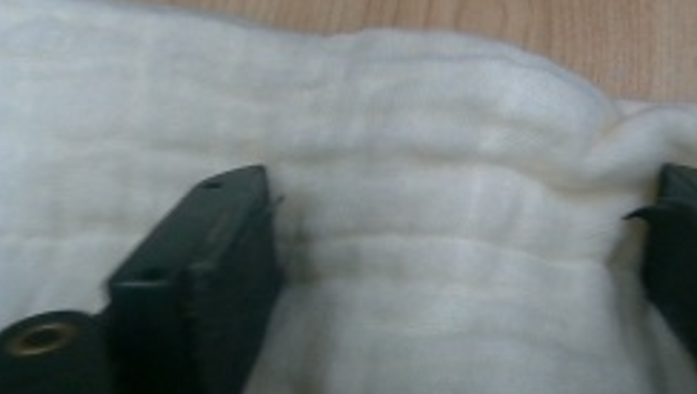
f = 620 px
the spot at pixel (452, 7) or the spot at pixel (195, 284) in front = The spot at pixel (195, 284)
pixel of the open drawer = Can't see any open drawer
